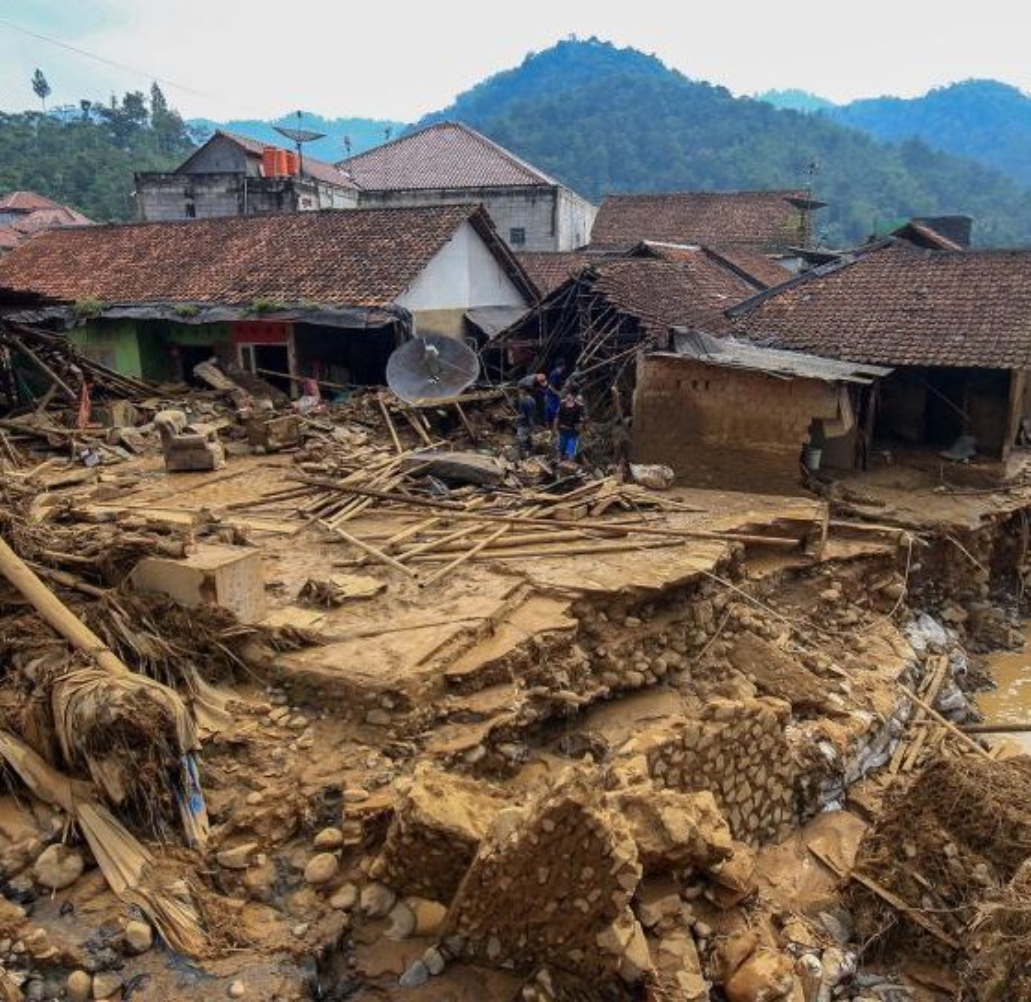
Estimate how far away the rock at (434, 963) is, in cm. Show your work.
Edges: (434, 946), (434, 976)
Physical span ≈ 16.9 cm
Apparent span = 976 - 946 = 30 px
Focal length ≈ 820 px
Distance from the camera = focal length × physical span / apparent span = 820 × 16.9 / 30 = 461.9 cm
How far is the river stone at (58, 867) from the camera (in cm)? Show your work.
Edges: (32, 867), (84, 867)
Physical span ≈ 29.6 cm
Apparent span = 84 - 32 = 52 px
Distance from the camera = focal length × physical span / apparent span = 820 × 29.6 / 52 = 466.8 cm
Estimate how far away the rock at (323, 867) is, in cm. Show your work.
Edges: (303, 869), (338, 869)
Physical span ≈ 20.9 cm
Apparent span = 338 - 303 = 35 px
Distance from the camera = focal length × physical span / apparent span = 820 × 20.9 / 35 = 489.7 cm
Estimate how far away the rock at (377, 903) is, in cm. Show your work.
Edges: (359, 900), (395, 900)
Physical span ≈ 21.2 cm
Apparent span = 395 - 359 = 36 px
Distance from the camera = focal length × physical span / apparent span = 820 × 21.2 / 36 = 482.9 cm
